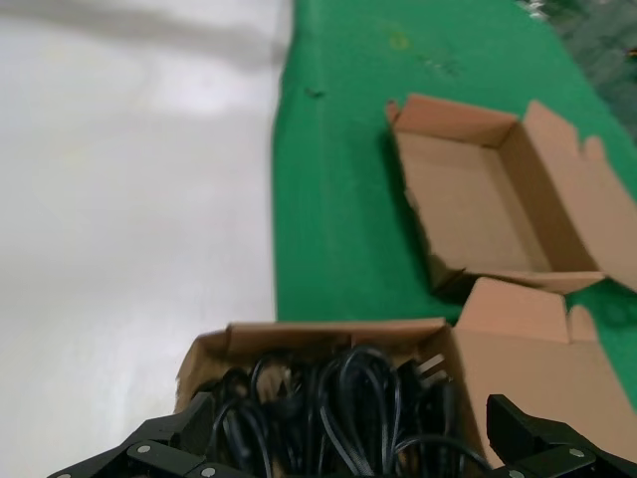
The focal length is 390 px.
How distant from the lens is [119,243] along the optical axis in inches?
13.48

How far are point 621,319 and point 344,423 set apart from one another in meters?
0.40

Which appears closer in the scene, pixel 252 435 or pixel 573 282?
pixel 252 435

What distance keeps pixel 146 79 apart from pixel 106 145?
0.380ft

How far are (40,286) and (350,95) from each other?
431 mm

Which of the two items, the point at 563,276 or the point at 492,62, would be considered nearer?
the point at 563,276

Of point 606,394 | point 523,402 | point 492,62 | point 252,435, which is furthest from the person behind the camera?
point 492,62

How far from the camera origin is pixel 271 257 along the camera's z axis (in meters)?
0.38

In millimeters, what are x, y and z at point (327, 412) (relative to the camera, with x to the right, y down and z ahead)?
(5, 115, 261)

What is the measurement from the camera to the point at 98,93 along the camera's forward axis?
42.6 centimetres

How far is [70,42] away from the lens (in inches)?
17.90

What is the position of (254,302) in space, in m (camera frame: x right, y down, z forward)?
(-0.059, 0.054, 0.349)

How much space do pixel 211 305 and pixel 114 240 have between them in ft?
0.34

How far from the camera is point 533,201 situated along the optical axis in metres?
0.51

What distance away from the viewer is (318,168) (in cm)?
45.2

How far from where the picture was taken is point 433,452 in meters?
0.28

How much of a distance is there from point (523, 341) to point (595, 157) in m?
0.44

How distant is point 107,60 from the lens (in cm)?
45.7

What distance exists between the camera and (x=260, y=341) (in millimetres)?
292

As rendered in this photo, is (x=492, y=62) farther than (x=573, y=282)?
Yes

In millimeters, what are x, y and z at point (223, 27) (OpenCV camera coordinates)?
(-139, -307, 555)

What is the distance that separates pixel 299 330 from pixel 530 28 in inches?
36.43

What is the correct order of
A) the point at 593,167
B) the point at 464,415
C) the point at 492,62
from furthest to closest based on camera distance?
the point at 492,62 → the point at 593,167 → the point at 464,415
